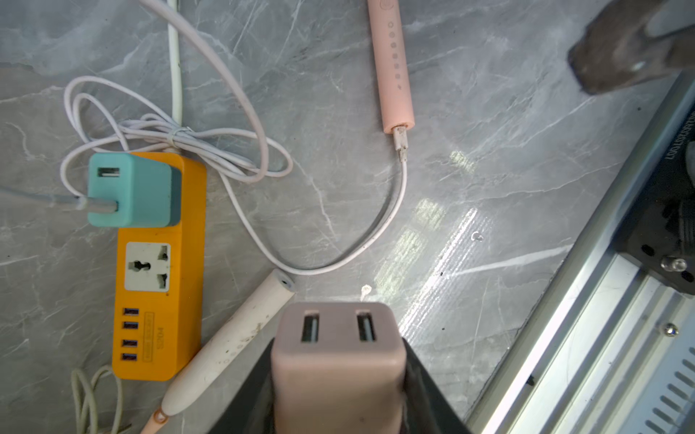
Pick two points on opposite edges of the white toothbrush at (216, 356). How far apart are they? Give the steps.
Real size ≈ 2.4 cm
Opposite edges: (204, 345), (227, 366)
Apparent size = sqrt((227 - 204)^2 + (366 - 345)^2) = 31 px
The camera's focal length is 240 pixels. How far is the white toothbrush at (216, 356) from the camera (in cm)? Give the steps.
Depth = focal length * real size / apparent size = 240 * 2.4 / 31 = 18.6 cm
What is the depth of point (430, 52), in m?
0.209
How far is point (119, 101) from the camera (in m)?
0.217
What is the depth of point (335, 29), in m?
0.212
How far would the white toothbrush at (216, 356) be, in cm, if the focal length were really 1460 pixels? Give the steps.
Depth = focal length * real size / apparent size = 1460 * 2.4 / 31 = 113.0 cm
